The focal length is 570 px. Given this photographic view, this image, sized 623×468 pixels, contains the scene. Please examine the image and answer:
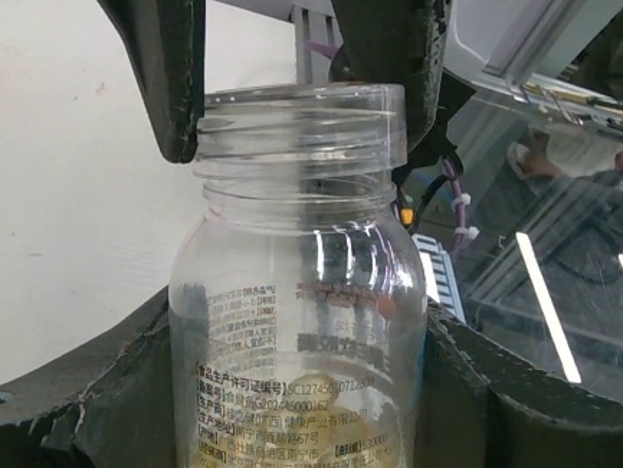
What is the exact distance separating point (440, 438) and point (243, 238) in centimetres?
4.9

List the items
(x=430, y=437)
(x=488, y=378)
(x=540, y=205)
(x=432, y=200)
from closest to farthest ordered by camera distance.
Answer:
(x=488, y=378) → (x=430, y=437) → (x=432, y=200) → (x=540, y=205)

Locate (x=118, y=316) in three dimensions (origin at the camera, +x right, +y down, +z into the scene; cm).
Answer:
(-11.2, 4.7, 32.4)

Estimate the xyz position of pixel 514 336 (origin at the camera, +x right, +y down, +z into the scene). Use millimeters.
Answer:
(153, 77, 430)

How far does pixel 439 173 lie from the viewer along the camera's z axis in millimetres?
418

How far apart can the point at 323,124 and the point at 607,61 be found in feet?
6.325

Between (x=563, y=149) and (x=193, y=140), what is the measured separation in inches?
25.71

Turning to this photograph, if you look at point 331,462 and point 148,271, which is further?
point 148,271

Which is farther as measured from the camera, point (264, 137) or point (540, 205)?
point (540, 205)

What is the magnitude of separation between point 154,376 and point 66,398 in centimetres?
2.8

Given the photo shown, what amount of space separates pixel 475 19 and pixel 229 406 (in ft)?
2.264

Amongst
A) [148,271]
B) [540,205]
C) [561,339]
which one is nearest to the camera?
[148,271]

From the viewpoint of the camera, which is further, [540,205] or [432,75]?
[540,205]

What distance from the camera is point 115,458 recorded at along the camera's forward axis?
8.2cm

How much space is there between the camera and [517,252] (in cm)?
49.9

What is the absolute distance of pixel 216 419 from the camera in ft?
0.327

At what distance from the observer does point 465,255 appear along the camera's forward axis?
18.66 inches

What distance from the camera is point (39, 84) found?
0.426m

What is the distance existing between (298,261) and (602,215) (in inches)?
22.96

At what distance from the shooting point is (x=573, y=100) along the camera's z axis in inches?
29.65

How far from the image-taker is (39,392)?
3.01 inches

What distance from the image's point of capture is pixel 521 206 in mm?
551

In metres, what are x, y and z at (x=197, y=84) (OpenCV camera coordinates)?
(-0.018, -0.024, 0.090)
